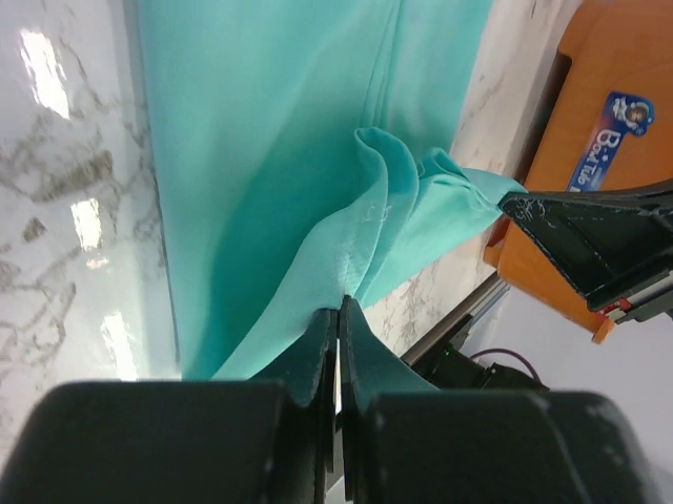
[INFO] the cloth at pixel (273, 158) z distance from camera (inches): 7.4
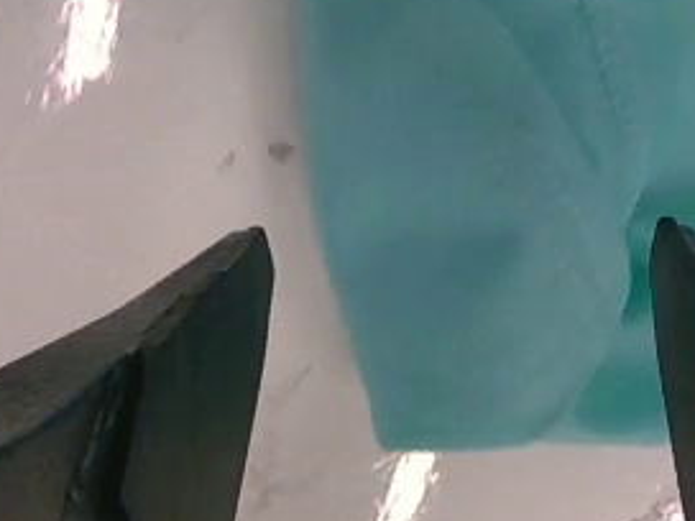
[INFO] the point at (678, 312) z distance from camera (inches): 5.2
